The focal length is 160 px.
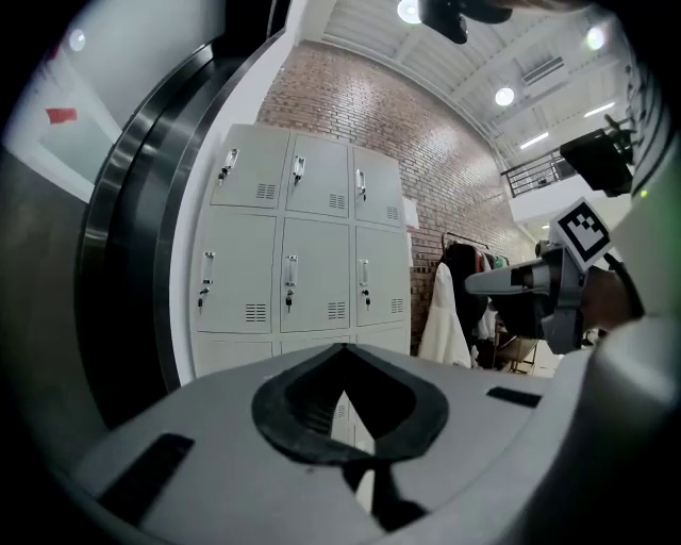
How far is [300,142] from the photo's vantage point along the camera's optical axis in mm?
606

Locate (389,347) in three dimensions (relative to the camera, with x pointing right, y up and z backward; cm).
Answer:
(21.6, -34.8, -66.0)

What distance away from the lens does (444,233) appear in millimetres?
1206

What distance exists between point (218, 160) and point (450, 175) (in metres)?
2.56

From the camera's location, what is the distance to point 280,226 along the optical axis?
551 mm

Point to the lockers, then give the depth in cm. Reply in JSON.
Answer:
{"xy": [310, 267], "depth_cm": 57.5}

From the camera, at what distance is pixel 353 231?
65.6 cm

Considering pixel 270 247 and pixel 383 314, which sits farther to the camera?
pixel 383 314

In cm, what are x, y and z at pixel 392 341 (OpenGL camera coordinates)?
(22.6, -32.1, -66.8)

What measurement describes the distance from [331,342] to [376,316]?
21.4cm

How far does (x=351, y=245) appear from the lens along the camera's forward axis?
25.37 inches

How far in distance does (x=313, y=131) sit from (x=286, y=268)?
4.079 feet

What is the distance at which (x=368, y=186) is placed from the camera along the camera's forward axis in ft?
2.33

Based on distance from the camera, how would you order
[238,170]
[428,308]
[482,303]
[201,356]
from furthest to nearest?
1. [428,308]
2. [482,303]
3. [238,170]
4. [201,356]

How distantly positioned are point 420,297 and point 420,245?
462mm

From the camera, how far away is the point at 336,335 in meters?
0.58

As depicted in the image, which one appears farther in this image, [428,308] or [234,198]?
[428,308]

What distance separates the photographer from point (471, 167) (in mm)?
2228
